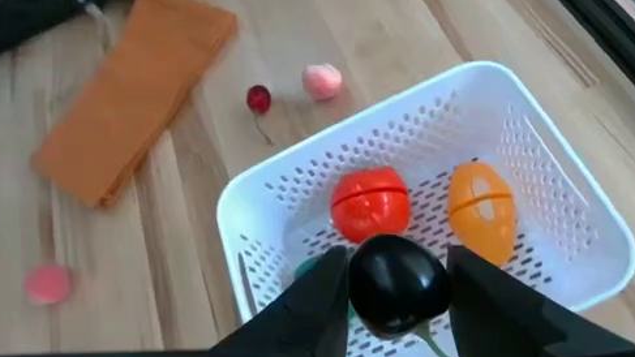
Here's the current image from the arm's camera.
Between the tomato @ column 368, row 202 and the dark berry @ column 394, row 284, the lens is nearest to the dark berry.
The distance between the lens and point column 194, row 283 is 34.6 cm.
Point column 509, row 162 is at a depth of 28.4 cm.
In this image, the depth of point column 609, row 283 is roughly 18.4 cm.
